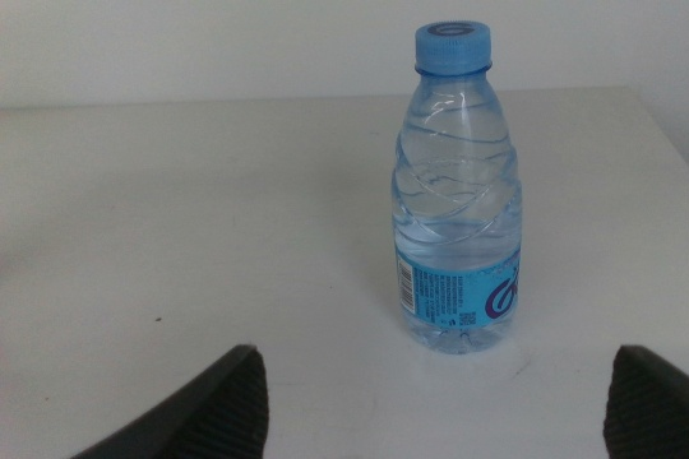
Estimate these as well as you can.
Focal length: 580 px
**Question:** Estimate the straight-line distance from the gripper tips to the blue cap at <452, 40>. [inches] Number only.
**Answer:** 5.9

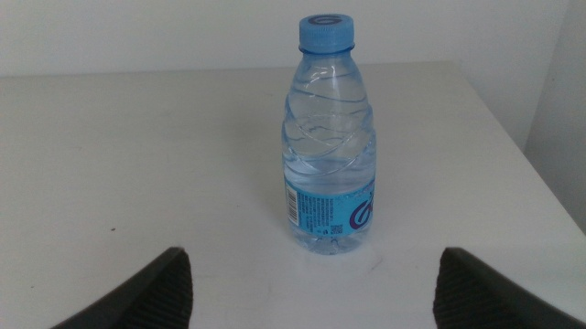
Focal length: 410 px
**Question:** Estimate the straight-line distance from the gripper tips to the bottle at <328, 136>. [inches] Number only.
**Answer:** 5.6

